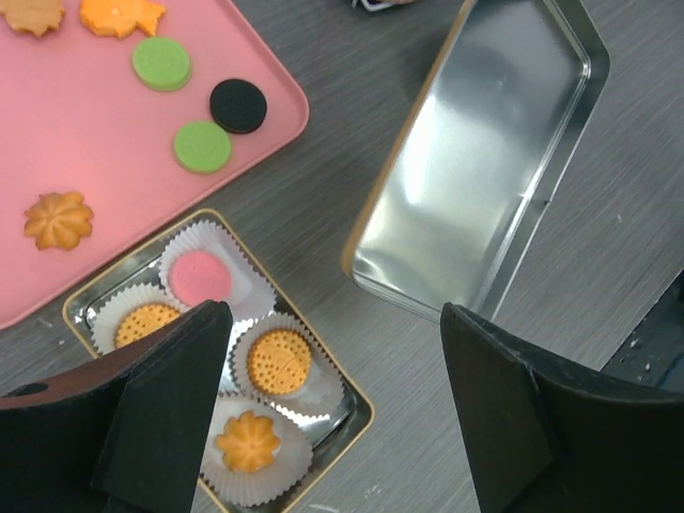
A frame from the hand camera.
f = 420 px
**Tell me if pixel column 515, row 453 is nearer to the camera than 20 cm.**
Yes.

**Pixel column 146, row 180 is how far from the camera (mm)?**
323

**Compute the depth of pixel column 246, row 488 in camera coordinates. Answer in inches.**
11.2

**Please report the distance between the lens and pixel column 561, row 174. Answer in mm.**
259

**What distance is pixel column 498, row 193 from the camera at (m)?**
0.262

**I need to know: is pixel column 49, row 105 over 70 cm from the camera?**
No.

